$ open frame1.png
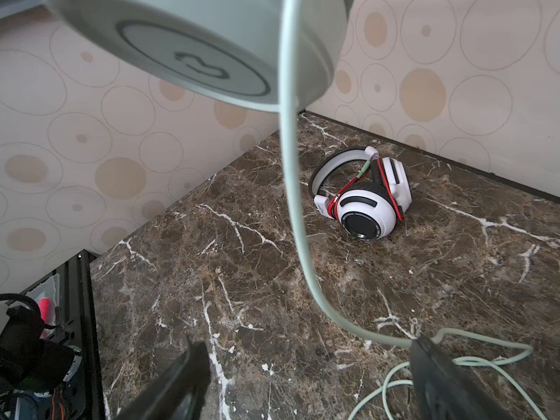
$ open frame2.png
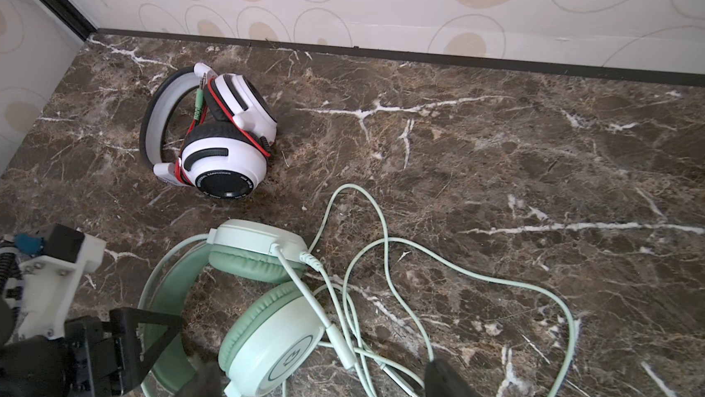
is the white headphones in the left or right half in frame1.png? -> Right.
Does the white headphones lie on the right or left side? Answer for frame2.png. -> Left.
